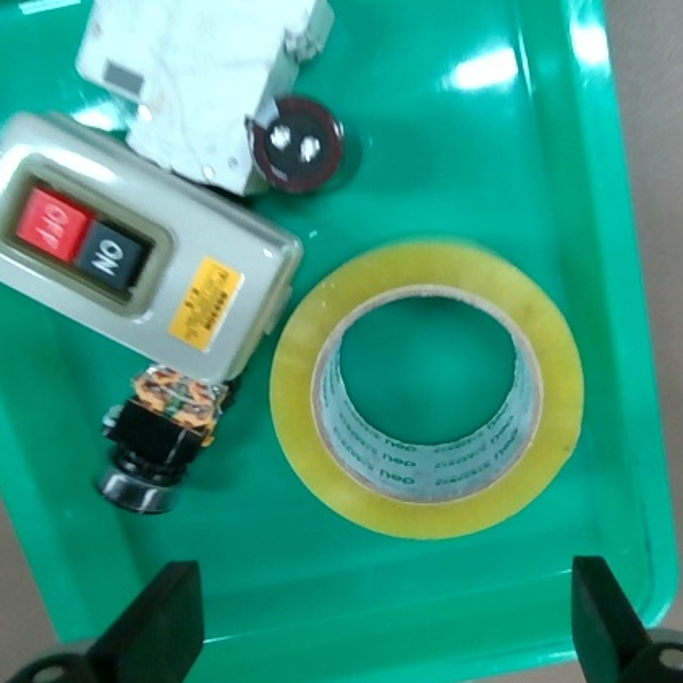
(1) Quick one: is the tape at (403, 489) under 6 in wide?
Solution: Yes.
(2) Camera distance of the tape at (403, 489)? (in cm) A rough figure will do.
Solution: 24 cm.
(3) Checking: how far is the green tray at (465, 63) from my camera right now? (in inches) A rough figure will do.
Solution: 10 in.
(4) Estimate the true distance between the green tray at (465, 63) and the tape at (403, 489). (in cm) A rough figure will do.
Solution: 17 cm.
